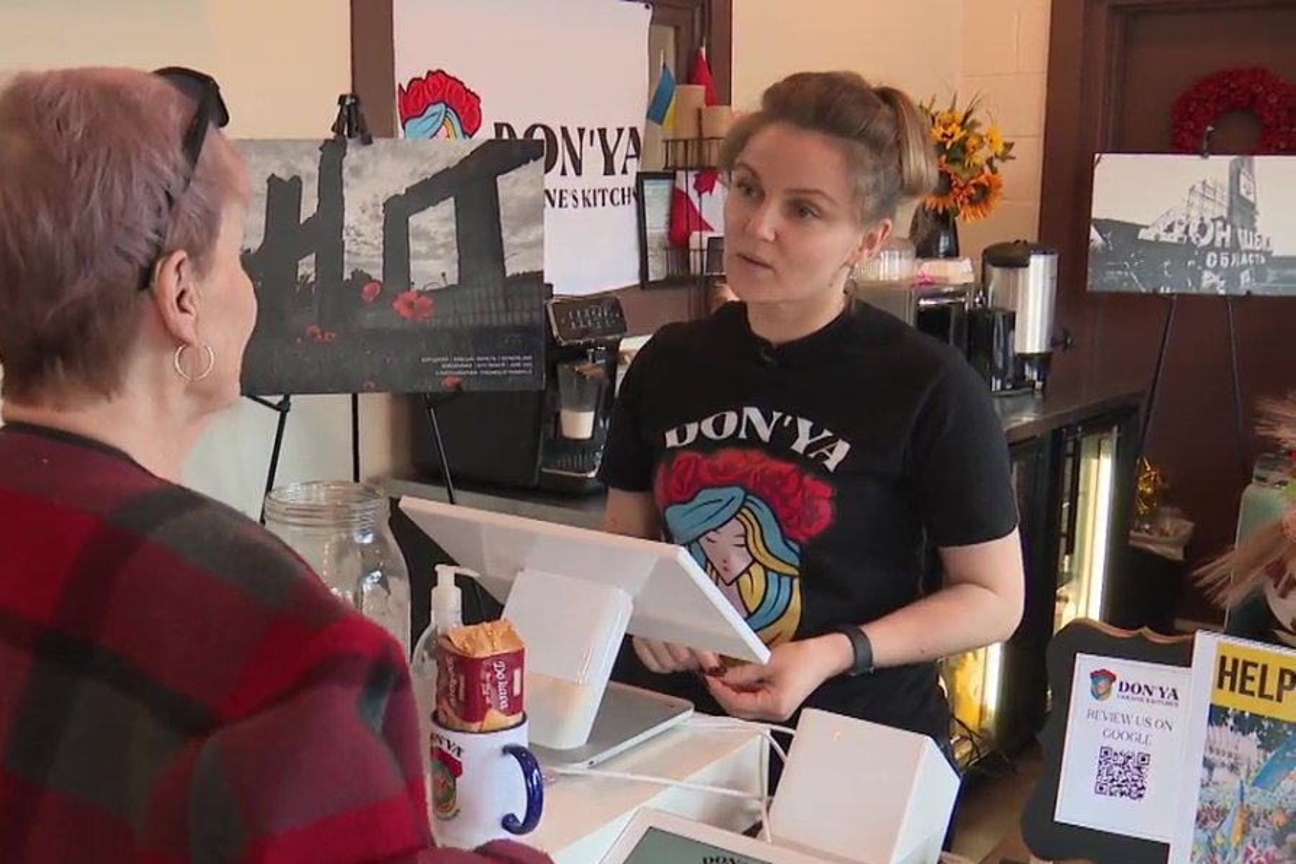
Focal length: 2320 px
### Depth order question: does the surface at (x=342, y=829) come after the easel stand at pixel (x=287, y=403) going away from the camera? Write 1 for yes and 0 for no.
0

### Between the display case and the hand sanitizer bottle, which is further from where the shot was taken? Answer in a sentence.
The farther one is the display case.

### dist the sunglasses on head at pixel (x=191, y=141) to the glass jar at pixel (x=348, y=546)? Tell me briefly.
Roughly 0.92 m in a straight line.

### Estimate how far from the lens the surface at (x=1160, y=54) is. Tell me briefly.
About 4.21 m.

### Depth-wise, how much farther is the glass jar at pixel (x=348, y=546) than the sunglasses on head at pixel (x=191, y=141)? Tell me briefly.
Roughly 0.87 m.

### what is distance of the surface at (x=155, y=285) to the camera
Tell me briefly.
Estimated at 1.55 m.

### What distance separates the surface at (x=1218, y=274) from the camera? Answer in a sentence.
I'd say 3.88 m.

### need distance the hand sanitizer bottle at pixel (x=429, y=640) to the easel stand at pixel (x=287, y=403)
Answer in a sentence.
It comes to 0.79 m.

